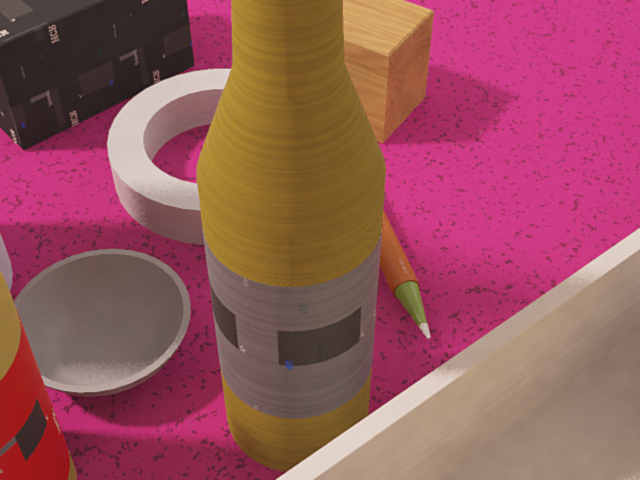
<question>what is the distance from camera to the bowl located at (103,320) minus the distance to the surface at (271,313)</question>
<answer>121 mm</answer>
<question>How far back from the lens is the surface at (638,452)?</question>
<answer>378 mm</answer>
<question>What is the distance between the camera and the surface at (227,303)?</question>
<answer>311 mm</answer>
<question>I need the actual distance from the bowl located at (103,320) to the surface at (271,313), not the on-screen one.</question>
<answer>147 mm</answer>
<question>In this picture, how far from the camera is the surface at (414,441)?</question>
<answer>326 mm</answer>
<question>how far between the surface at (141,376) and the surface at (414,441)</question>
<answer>118 mm</answer>
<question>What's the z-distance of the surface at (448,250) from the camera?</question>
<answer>458 mm</answer>
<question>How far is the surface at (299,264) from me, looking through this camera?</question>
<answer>283 mm</answer>
